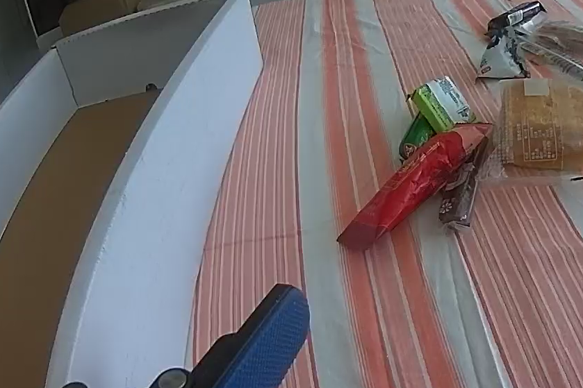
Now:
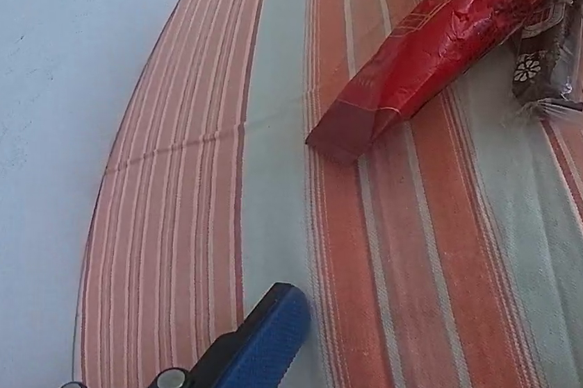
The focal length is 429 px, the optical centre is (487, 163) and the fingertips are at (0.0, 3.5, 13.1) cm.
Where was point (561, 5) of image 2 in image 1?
[465, 171]
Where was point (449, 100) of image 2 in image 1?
[409, 222]
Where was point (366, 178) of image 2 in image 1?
[369, 259]
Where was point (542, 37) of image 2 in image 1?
[454, 190]
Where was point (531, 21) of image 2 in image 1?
[450, 181]
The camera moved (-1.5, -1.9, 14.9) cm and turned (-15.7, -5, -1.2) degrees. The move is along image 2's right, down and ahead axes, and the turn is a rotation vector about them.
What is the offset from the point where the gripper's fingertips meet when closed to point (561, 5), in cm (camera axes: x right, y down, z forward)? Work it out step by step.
Match in image 1: (465, 171)
Lens distortion: small
Without the rotation = (465, 171) rotated by (15.7, 5, 1.2) degrees = (504, 51)
Shift in x = 504 − 561 = -57 px
Pixels from centre = 504 − 487 = 17 px
Depth = (focal length × move right − pixels from centre × move ahead) / shift = (429 × (-1.5) − 17 × 14.9) / (-57) = (-643.5 − 253.3) / (-57) = -896.8 / (-57) = 15.7 cm
Right of the camera ≈ 2.9 cm
Down from the camera ≈ -6.2 cm
From the fingertips = (right, down, depth) − fingertips = (2.9, -6.2, 15.7) − (0.0, 3.5, 13.1) = (2.9, -9.7, 2.6) cm
Between the fingers? no
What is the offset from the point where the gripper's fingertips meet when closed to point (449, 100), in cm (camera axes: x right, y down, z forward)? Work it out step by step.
Match in image 1: (409, 222)
Lens distortion: small
Without the rotation = (409, 222) rotated by (15.7, 5, 1.2) degrees = (447, 102)
Shift in x = 447 − 449 = -2 px, too small to triangulate
Estimated depth ≈ 14.6 cm
Right of the camera = (x − centre x) × depth / focal length = (449 − 487) × 14.6 / 429 = -1.3 cm
Down from the camera = (y − centre y) × depth / focal length = (100 − 163) × 14.6 / 429 = -2.1 cm
From the fingertips = (right, down, depth) − fingertips = (-1.3, -2.1, 14.6) − (0.0, 3.5, 13.1) = (-1.3, -5.6, 1.5) cm
Between the fingers? no
